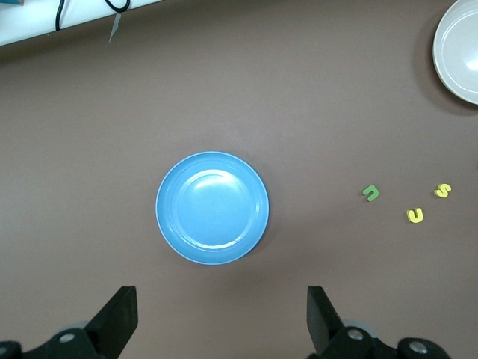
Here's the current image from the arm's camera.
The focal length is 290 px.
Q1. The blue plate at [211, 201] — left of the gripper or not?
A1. yes

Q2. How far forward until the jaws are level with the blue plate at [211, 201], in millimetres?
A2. The blue plate at [211, 201]: 358 millimetres.

